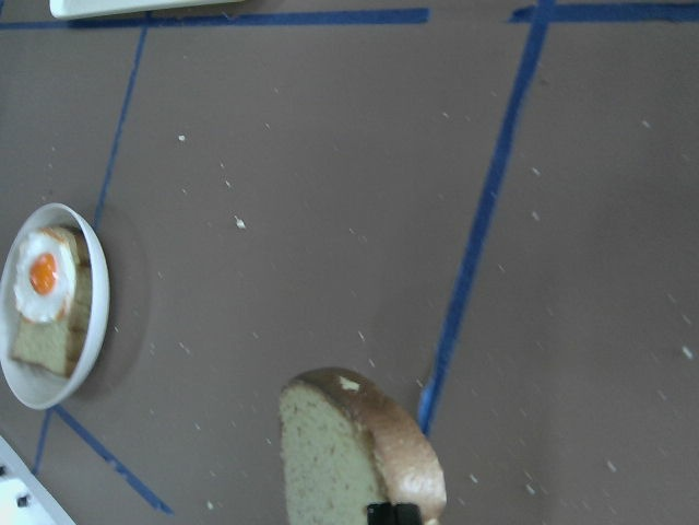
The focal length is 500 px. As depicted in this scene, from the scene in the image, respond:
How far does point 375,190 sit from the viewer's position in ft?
1.074

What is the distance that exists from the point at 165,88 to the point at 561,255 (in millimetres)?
388

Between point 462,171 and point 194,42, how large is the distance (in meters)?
0.298

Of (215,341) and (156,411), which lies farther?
(156,411)

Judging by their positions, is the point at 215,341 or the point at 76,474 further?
the point at 76,474

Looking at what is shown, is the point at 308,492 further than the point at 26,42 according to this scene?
No

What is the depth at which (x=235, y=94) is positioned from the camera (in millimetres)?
414

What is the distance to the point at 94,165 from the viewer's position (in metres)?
0.533

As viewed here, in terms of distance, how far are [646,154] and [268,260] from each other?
0.812 feet

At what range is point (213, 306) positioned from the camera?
40.3 centimetres

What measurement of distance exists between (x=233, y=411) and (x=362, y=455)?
0.790 feet

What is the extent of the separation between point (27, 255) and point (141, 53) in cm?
23.2

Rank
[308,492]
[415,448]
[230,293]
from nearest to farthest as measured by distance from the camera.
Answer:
1. [415,448]
2. [308,492]
3. [230,293]

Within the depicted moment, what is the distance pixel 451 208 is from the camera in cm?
29.5

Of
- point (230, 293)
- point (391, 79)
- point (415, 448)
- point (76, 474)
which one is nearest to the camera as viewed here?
point (415, 448)

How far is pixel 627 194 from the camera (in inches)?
9.57

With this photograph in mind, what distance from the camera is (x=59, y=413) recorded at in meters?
0.519

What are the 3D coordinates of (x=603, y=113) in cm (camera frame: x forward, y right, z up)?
(25.3, 12.6, 7.4)

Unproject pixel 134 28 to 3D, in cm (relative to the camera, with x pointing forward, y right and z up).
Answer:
(51.5, -22.1, 23.7)

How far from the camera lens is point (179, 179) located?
446 millimetres

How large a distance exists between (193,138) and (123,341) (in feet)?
0.648

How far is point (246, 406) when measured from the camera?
0.371 meters

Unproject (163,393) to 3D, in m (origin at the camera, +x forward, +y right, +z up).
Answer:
(0.427, -0.159, -0.112)
